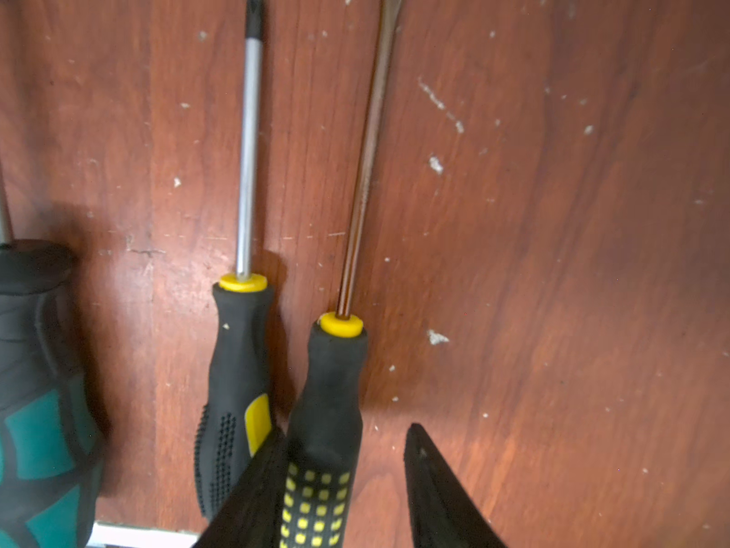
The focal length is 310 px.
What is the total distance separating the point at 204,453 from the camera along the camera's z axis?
0.10 metres

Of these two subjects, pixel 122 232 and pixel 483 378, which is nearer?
pixel 122 232

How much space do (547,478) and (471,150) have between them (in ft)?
0.42

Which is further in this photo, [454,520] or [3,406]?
[3,406]

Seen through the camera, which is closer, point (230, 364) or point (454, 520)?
point (454, 520)

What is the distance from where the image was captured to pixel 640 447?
13.0 centimetres

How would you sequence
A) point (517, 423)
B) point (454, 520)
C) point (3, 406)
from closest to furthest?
point (454, 520), point (3, 406), point (517, 423)

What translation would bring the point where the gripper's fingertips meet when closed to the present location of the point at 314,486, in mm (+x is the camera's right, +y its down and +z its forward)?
(-13, 13, 1)

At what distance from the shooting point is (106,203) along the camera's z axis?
91 mm

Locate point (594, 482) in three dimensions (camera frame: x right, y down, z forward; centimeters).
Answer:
(9.6, 8.2, 13.4)

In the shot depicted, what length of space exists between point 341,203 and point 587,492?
0.15 meters

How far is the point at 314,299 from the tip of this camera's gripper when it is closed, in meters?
0.04

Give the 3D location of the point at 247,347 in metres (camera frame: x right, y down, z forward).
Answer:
(-0.036, 0.020, 0.091)

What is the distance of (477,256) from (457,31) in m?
0.06

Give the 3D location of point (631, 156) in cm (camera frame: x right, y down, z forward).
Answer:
(8.2, -3.4, 9.8)

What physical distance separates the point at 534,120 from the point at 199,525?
0.622 ft

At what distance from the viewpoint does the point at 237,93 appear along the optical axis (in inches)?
3.36

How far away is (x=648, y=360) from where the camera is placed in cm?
11.9

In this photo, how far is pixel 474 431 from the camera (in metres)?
0.12

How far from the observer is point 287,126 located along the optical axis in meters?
0.09

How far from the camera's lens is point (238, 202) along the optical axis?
90 millimetres

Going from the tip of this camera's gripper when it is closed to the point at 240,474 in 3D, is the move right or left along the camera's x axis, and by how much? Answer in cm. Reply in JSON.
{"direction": "left", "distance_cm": 3.6}

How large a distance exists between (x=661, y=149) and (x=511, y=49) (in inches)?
2.21

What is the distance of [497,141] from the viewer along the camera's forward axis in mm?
94

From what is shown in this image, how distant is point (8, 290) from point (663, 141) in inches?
7.55

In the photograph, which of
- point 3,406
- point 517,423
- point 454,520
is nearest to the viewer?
point 454,520

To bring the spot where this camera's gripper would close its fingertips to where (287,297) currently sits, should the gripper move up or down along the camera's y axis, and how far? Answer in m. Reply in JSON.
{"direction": "up", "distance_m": 0.042}
